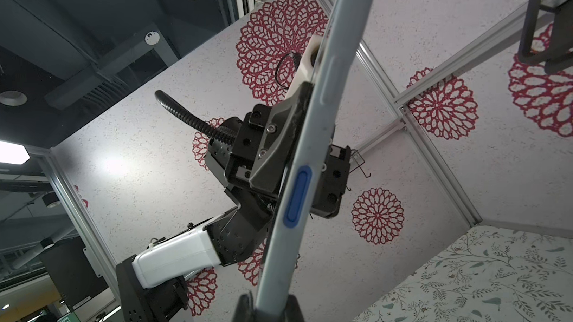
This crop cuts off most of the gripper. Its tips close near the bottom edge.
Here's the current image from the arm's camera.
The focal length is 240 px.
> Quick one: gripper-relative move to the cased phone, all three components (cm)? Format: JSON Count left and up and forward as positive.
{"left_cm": -1.3, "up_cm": 5.9, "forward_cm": 1.7}
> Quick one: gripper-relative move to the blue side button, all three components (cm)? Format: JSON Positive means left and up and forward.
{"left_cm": -1.1, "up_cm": 4.3, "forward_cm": 0.9}
